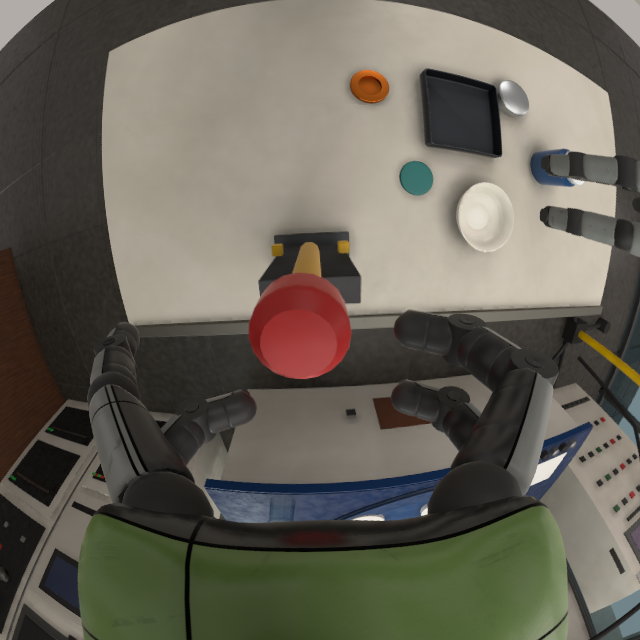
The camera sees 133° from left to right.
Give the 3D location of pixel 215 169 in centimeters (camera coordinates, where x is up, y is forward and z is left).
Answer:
(30.8, 47.8, 21.4)

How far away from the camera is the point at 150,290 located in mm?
580

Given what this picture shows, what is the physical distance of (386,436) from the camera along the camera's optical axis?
47.66 inches

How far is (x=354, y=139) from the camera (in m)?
0.462

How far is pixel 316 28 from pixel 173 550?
2.361 feet

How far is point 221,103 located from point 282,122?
5.57 inches

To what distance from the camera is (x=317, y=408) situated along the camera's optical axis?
142.8 centimetres

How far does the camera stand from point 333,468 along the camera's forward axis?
1.061m

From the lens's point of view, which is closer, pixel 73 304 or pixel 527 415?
pixel 527 415

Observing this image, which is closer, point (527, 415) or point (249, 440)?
point (527, 415)

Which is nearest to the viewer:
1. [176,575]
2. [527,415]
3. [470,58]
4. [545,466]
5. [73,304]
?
[176,575]

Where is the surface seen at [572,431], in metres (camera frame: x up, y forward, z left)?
(-0.582, 0.925, -1.319)

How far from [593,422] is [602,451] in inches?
12.49

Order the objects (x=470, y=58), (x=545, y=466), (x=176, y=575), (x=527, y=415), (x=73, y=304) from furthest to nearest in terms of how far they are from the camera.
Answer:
(x=73, y=304) > (x=545, y=466) > (x=470, y=58) > (x=527, y=415) > (x=176, y=575)

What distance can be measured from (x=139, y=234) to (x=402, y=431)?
4.304 feet

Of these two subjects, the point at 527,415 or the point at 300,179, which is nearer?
the point at 527,415

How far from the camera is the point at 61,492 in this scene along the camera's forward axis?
0.919 m

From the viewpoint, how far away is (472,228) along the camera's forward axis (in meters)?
0.526

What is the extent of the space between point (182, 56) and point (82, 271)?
5.198ft

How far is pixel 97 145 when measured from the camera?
0.999 m

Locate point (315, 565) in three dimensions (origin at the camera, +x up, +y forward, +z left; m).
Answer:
(-0.027, 0.022, 0.001)

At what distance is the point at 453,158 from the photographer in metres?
0.471

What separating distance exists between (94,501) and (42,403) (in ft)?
4.330
